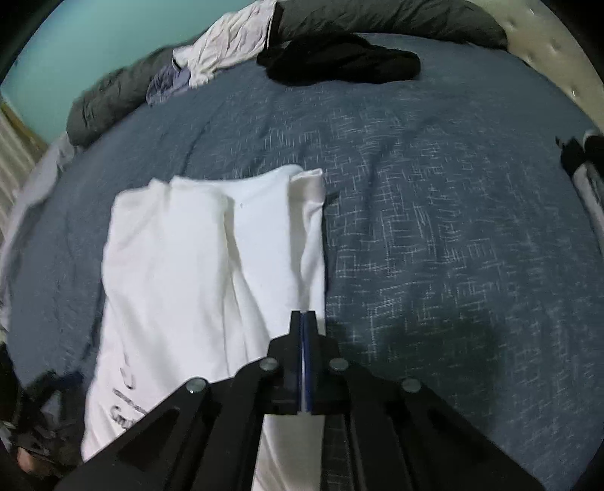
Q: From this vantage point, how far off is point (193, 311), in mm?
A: Its depth is about 154mm.
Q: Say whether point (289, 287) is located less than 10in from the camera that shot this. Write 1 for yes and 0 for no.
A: 1
